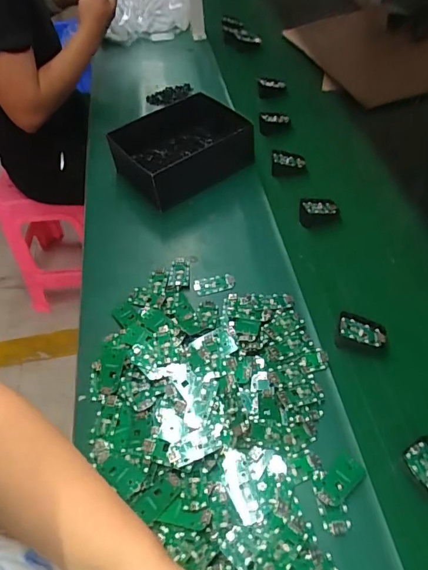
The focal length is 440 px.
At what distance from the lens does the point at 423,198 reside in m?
1.346

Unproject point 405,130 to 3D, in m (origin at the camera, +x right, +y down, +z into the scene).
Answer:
(0.524, -0.424, 1.198)

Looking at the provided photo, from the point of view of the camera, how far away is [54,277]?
5.304 feet

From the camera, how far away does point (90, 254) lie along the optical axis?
0.847m

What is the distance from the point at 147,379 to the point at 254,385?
0.143 meters

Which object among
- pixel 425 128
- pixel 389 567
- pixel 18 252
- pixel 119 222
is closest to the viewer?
pixel 389 567

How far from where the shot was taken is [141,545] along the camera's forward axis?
288 millimetres

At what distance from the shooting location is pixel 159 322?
2.120 feet

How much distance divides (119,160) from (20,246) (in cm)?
82.4

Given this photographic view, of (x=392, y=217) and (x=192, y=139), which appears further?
(x=392, y=217)

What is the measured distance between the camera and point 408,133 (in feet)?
3.946

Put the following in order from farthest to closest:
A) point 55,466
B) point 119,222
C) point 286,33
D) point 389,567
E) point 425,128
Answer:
point 286,33
point 425,128
point 119,222
point 389,567
point 55,466

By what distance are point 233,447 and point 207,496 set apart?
61mm

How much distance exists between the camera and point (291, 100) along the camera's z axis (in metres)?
1.162

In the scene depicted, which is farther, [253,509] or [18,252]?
[18,252]

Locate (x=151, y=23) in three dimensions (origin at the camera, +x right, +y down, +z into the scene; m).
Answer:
(-0.215, -0.897, 1.501)

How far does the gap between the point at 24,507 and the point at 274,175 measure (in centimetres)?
74.7

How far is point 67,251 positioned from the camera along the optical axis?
1.941 metres

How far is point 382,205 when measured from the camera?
1414 mm

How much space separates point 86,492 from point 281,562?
243 millimetres

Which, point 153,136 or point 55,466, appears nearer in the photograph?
point 55,466

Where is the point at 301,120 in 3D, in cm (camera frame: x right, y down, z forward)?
(24.1, -45.5, 120.7)

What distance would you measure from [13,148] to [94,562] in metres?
1.207
